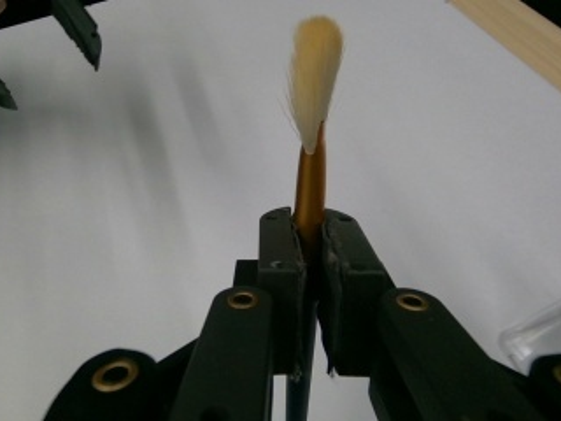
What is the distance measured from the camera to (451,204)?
288mm

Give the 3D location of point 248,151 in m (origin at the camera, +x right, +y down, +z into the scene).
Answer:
(-0.028, -0.050, 0.326)

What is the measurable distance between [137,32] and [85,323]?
0.335 metres

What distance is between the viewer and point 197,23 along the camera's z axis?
433 mm

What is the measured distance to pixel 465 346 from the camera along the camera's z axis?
5.9 cm

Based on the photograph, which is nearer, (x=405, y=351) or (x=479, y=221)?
(x=405, y=351)

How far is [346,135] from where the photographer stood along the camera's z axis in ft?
1.081

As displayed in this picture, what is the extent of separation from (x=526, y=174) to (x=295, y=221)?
277mm

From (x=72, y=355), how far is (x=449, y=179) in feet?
0.976

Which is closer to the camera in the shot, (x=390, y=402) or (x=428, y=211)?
(x=390, y=402)

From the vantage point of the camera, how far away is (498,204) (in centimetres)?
28.6

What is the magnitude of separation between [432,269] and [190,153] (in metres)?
0.213

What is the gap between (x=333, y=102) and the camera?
1.155 ft

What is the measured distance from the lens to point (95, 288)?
268mm

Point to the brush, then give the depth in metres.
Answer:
(311,179), 0.090 metres

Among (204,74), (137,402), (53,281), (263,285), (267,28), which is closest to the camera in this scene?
(137,402)

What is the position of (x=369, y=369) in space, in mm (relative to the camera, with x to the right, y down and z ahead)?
(18, 32, 77)

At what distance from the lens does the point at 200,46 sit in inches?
16.14
